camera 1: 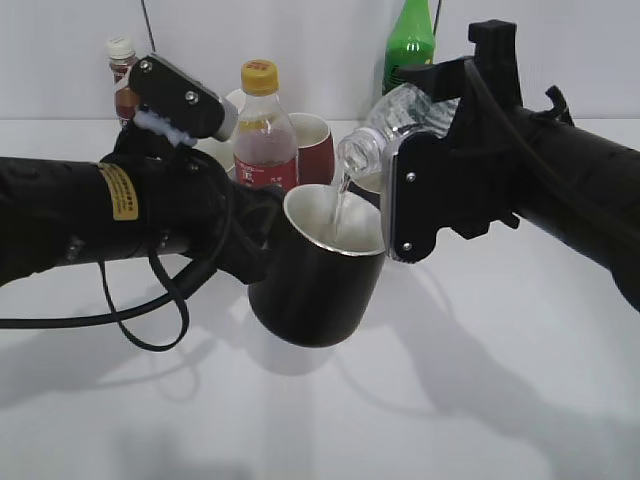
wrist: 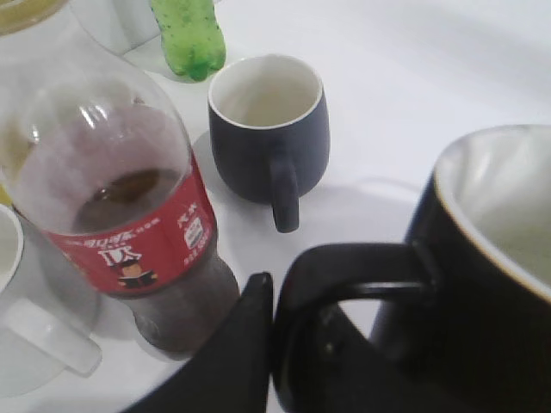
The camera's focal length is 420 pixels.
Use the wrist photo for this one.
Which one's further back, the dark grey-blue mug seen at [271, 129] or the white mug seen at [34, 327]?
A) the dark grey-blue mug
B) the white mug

A

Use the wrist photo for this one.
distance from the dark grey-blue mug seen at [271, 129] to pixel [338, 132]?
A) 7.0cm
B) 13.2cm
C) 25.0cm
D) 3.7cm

B

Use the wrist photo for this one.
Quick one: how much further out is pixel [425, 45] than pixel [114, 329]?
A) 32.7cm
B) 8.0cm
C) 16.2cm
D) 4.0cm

C

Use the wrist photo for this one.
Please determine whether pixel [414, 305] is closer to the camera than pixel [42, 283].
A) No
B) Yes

B

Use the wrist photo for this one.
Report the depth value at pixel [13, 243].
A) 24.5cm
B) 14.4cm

A

